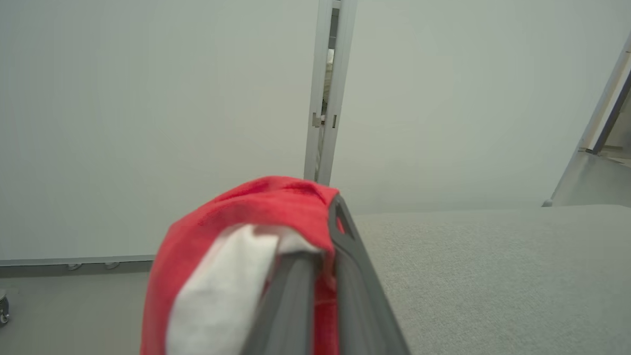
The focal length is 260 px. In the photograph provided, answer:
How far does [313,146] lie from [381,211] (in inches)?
12.97

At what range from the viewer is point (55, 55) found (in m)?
0.534

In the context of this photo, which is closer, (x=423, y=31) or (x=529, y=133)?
(x=423, y=31)

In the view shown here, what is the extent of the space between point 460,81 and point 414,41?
0.624 ft

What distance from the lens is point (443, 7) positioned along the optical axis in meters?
0.654

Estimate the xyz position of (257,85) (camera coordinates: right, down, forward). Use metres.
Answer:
(-0.140, -0.224, 0.648)

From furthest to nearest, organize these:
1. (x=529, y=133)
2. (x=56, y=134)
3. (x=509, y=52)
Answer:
(x=529, y=133) > (x=509, y=52) > (x=56, y=134)

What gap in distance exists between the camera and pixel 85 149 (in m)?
0.615

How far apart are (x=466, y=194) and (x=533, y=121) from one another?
32.0cm

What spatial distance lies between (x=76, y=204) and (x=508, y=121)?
1291mm

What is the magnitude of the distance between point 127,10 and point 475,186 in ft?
3.583

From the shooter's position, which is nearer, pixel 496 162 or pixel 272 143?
pixel 272 143

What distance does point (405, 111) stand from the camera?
749 millimetres

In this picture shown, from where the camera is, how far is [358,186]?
814 millimetres

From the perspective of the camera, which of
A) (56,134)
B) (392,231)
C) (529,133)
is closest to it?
(392,231)

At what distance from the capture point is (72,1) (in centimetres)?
50.3

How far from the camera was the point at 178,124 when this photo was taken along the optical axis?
641 mm

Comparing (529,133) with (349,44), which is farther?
(529,133)

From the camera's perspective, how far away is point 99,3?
0.516 metres

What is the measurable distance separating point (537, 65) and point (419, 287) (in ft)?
2.752

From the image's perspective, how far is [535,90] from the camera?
0.807 metres

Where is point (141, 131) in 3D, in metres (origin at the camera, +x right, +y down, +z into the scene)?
(-0.422, -0.112, 0.629)

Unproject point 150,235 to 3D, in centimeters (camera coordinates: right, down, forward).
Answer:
(-47.8, 16.7, 72.7)
